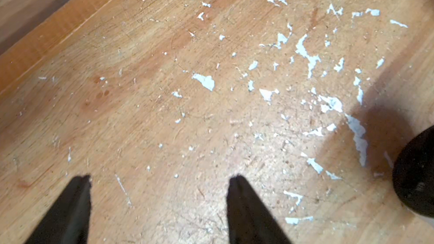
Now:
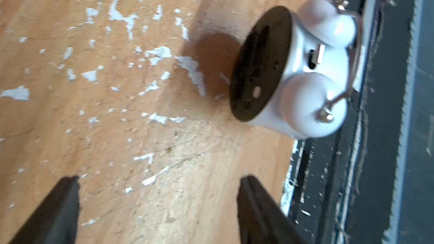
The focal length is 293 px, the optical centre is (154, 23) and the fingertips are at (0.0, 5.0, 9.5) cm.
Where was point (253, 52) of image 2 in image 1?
out of view
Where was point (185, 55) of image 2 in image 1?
[354, 117]
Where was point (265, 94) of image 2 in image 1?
out of view
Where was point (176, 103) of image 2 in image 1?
[335, 160]
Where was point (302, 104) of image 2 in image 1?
out of view
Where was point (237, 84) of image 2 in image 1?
[410, 173]
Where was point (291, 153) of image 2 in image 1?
out of view
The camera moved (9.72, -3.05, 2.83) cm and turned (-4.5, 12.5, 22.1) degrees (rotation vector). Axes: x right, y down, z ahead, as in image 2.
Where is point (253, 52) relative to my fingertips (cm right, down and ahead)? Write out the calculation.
Same point in image 1: out of view, so can't triangulate
Depth ~ 23.3 cm
Right of the camera ~ 7.9 cm
Down from the camera ~ 2.1 cm
From the fingertips = (right, down, depth) - fingertips = (7.9, 2.1, 23.3) - (0.0, 5.0, 9.5) = (7.9, -2.9, 13.8) cm
If I closed now, would that point be between the fingertips? no
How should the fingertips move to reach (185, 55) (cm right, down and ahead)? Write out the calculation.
Same point in image 1: (354, 117)
Lens distortion: small
Without the rotation = (354, 117) rotated by (4.5, -12.5, -22.1) degrees = (284, 23)
Disparity in x = 284 - 185 = 99 px
Pixels from centre = 284 - 154 = 130 px
Depth = (focal length * move right - pixels from centre * move ahead) / disparity = (293 * 9.72 - 130 * 2.83) / 99 = (2847.96 - 367.9) / 99 = 2480.06 / 99 = 25.1 cm
Right of the camera = (x - centre x) * depth / focal length = (185 - 154) * 25.1 / 293 = 2.7 cm
Down from the camera = (y - centre y) * depth / focal length = (55 - 23) * 25.1 / 293 = 2.7 cm
From the fingertips = (right, down, depth) - fingertips = (2.7, 2.7, 25.1) - (0.0, 5.0, 9.5) = (2.7, -2.3, 15.6) cm
If I closed now, would that point be between the fingertips? no
